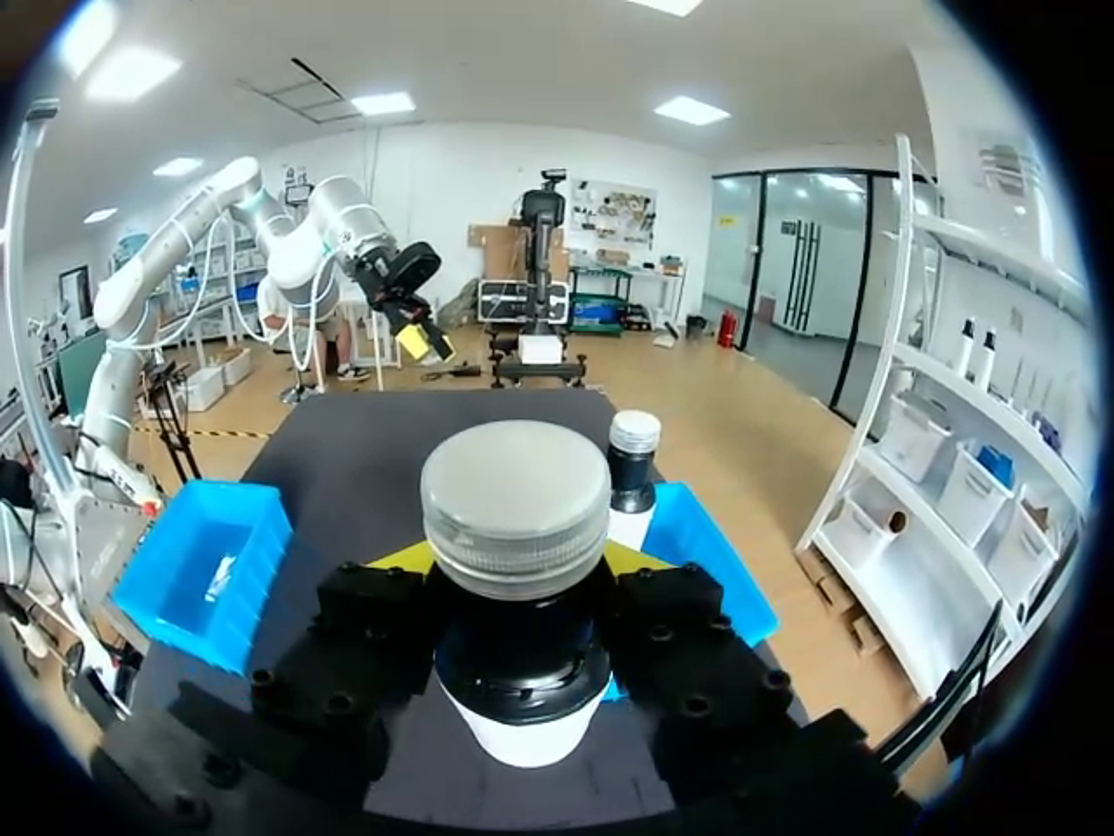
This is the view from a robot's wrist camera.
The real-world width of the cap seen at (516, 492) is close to 4.0 centimeters.
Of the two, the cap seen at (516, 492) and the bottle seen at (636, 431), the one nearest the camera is the cap.
